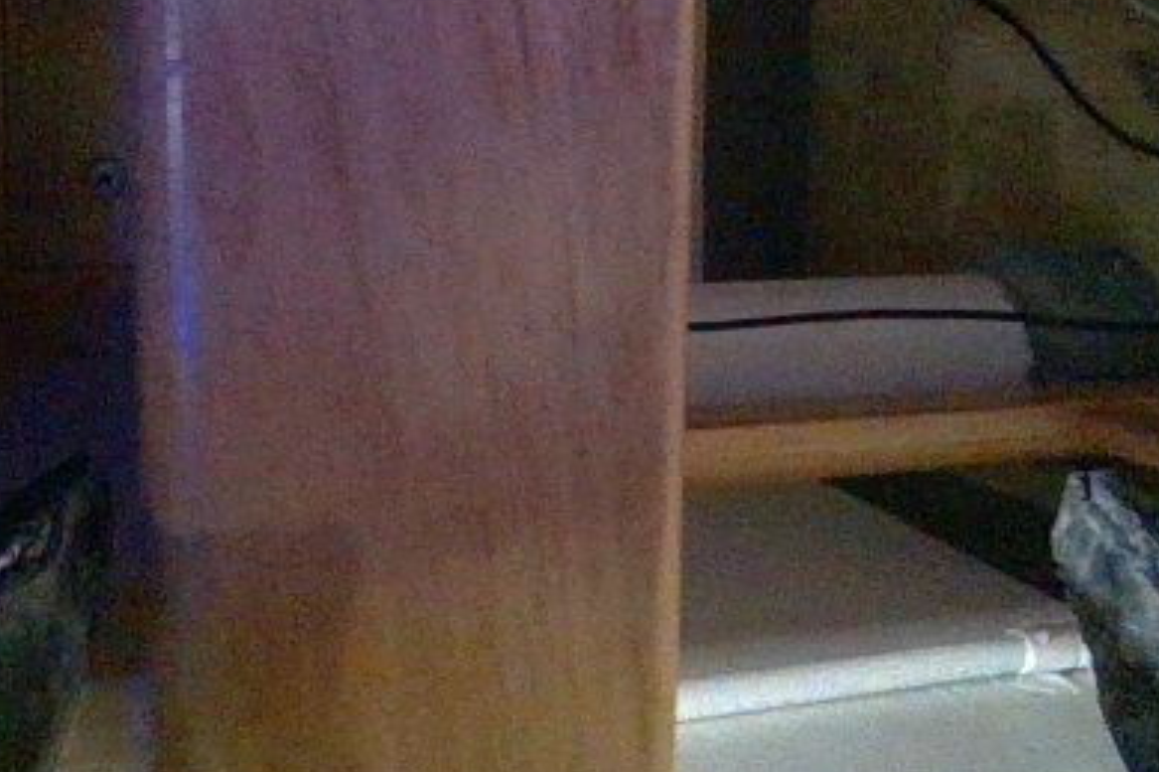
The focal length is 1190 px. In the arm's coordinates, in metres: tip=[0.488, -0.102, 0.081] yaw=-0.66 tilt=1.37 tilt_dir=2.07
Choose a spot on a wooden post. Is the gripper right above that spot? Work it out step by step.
Wooden post: pixel (403, 210)
Where the gripper would land: (579, 505)
Offset right in the picture ≈ 0.008 m (measured in the arm's xy plane; from this camera angle, the point appears left of the landing spot)
Offset up in the picture ≈ 0.026 m
Picture right, in the arm's axes = (cos(yaw), sin(yaw)) = (cos(-0.66), sin(-0.66)) = (0.790, -0.613)
Picture up, in the arm's axes = (-sin(yaw), cos(yaw)) = (0.613, 0.790)
Move = offset right × picture right + offset up × picture up = 0.008 × (0.790, -0.613) + 0.026 × (0.613, 0.790) = (0.022, 0.016) m
New position = tip + move = (0.488, -0.102) + (0.022, 0.016) = (0.510, -0.086) m
Length of the move = √(0.022² + 0.016²) = 0.027 m
Lined up (within 0.02 m)? 0.027 ≥ 0.02, so no
